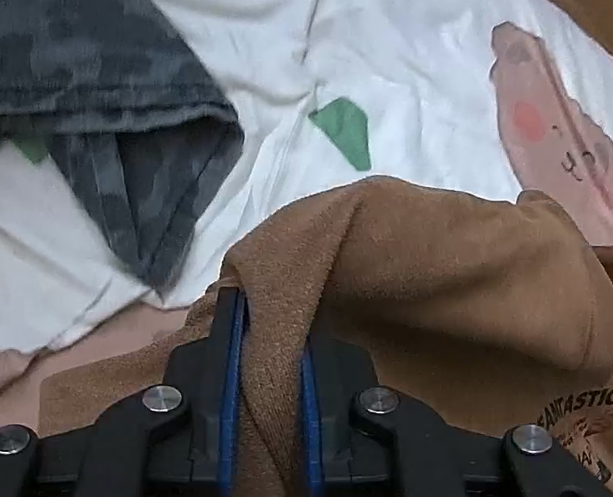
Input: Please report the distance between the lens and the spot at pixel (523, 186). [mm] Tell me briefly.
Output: The distance between the lens and the spot at pixel (523, 186) is 369 mm.
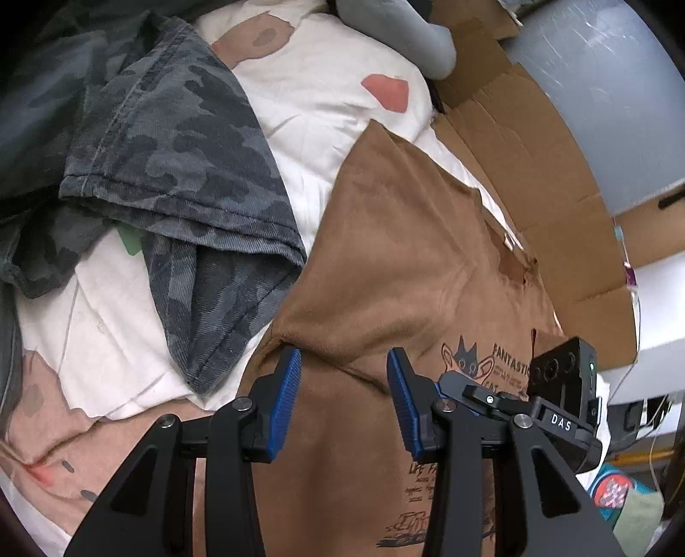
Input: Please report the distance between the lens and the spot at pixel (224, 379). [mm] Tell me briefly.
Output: The distance between the lens and the spot at pixel (224, 379) is 135 mm.
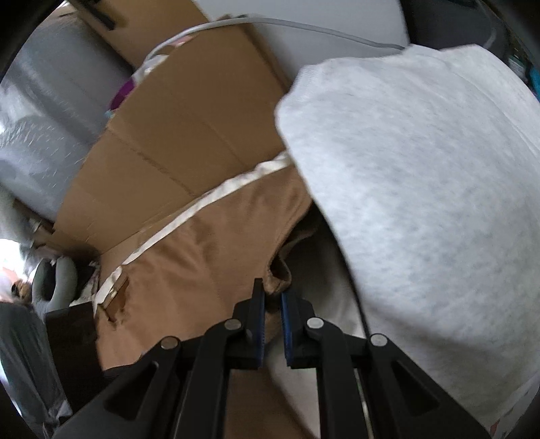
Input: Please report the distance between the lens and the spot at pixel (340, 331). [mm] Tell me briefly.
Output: The distance between the lens and the spot at pixel (340, 331) is 72 mm.
